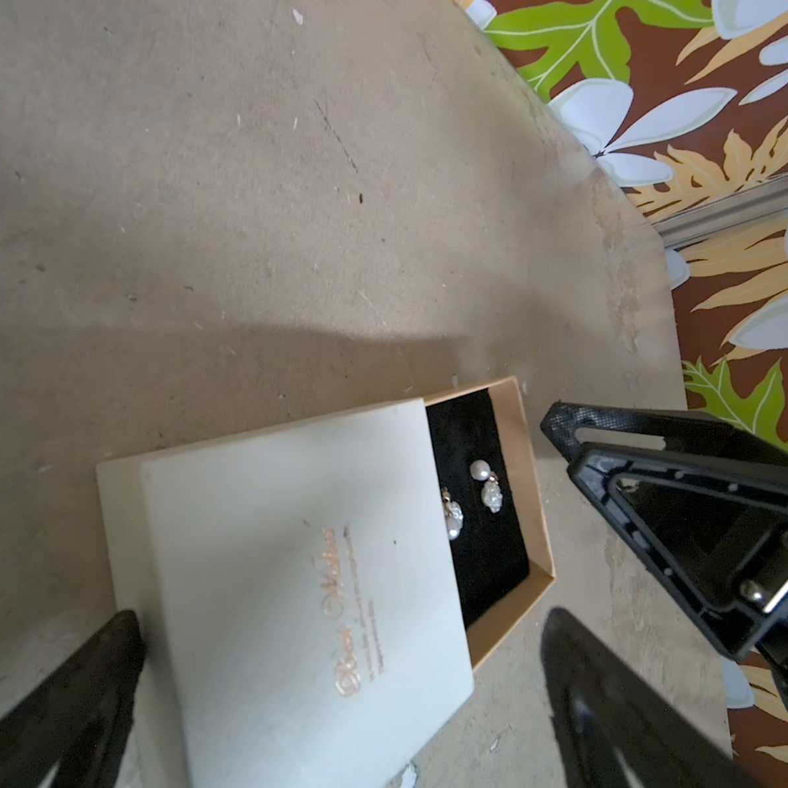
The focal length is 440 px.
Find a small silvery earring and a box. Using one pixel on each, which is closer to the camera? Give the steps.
Small silvery earring: at (482, 471), depth ≈ 18.5 cm
Box: at (298, 595), depth ≈ 10.6 cm
Comparison: 10.6 < 18.5
Closer to the camera: box
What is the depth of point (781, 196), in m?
0.535
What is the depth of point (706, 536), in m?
0.173
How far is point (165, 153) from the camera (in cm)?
13.6
